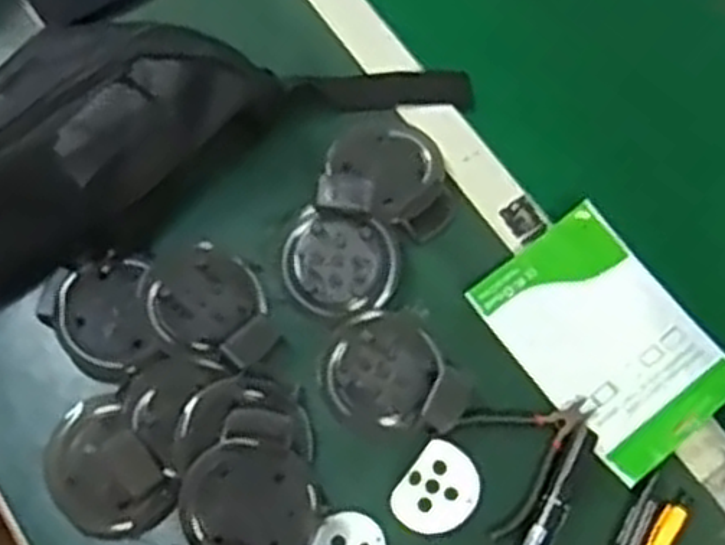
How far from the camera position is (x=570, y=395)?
73.0cm

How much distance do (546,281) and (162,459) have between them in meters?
0.30

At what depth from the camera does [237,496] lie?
2.218 ft

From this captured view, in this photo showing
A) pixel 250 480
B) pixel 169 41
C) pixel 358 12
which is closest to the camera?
pixel 250 480

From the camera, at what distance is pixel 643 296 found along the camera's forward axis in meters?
0.75

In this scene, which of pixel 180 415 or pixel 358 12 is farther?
pixel 358 12

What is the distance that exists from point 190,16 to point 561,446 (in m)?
0.46

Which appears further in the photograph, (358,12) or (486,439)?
(358,12)

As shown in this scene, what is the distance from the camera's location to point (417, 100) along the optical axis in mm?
820

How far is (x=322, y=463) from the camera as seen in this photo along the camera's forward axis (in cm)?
70.4

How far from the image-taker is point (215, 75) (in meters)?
0.74

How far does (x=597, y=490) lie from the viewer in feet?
2.28

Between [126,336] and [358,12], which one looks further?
[358,12]

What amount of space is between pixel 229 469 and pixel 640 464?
0.915 feet

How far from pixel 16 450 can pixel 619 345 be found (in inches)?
16.82

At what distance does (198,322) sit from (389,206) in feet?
0.54

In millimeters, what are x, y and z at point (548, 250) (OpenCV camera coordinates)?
(138, -17, 761)

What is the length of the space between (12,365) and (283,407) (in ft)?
0.64

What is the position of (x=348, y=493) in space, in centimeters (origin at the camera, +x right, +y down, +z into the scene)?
(-1.0, 14.8, 69.4)

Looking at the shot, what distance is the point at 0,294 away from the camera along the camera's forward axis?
742 millimetres

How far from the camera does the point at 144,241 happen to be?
76.4cm

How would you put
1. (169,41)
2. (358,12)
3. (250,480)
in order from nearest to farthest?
(250,480)
(169,41)
(358,12)

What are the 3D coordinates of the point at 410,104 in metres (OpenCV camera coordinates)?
(0.038, -0.134, 0.819)
